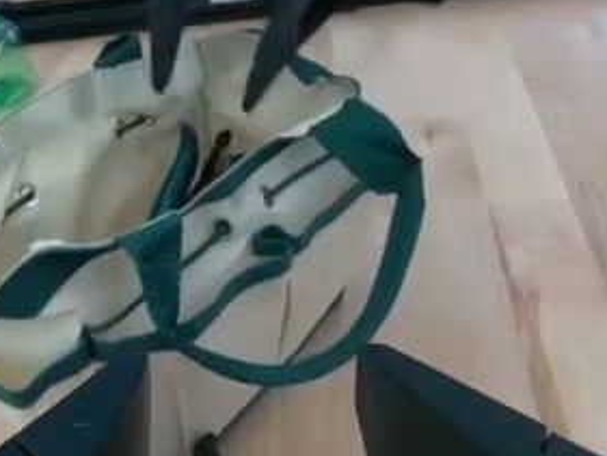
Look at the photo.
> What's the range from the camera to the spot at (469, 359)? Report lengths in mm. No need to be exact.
Approximately 358 millimetres
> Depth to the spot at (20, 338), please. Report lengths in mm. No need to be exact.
Approximately 215 millimetres
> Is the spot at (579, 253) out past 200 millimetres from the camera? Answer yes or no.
Yes
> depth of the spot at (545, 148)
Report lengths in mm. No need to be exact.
Approximately 487 millimetres
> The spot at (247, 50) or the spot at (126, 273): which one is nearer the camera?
The spot at (126, 273)
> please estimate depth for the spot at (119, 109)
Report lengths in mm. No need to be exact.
Approximately 320 millimetres
